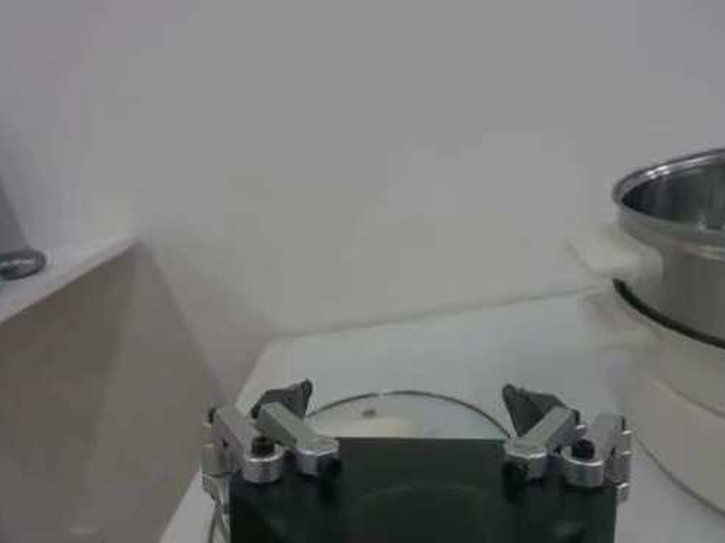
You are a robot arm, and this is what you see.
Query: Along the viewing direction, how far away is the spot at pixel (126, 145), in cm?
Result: Close to 71.9 centimetres.
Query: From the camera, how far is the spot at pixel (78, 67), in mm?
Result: About 690 millimetres from the camera.
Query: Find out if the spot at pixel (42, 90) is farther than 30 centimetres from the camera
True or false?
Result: True.
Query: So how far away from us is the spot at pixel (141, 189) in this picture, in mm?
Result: Its depth is about 738 millimetres.
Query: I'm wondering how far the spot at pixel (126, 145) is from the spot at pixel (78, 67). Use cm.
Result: Around 11.6 centimetres, point to point.
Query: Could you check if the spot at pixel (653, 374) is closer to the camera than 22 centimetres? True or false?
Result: False.
